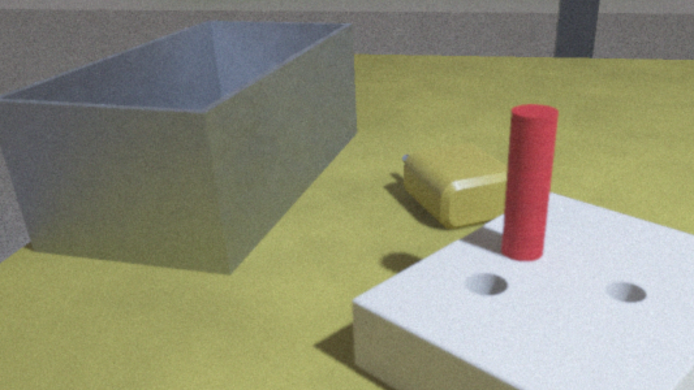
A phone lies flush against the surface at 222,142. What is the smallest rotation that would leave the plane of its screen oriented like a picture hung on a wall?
0 deg

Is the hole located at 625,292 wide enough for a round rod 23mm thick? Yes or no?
No

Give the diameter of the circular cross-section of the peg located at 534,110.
13mm

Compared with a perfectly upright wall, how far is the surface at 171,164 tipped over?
0 deg

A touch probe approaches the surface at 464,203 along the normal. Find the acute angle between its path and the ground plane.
0 deg

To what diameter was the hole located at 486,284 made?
13mm

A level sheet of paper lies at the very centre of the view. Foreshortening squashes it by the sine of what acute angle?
24 deg

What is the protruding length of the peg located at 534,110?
46mm

